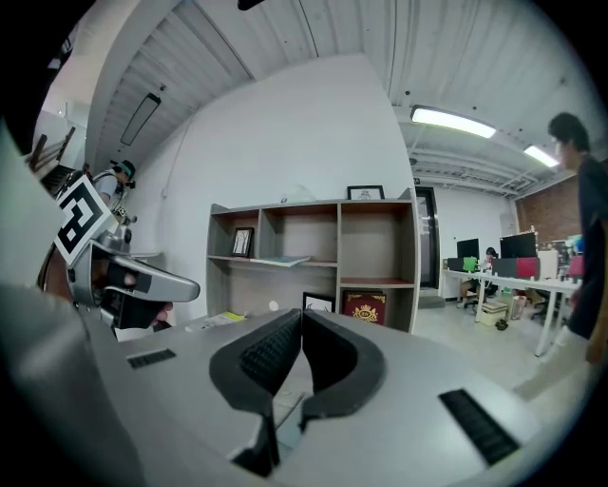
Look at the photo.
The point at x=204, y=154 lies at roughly 943 millimetres from the camera.
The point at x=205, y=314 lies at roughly 776 millimetres from the camera.
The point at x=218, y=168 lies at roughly 859 millimetres from the camera.
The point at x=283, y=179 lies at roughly 693 millimetres from the camera.
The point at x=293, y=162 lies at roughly 688 millimetres from the camera.
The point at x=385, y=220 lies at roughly 541 millimetres from the camera.
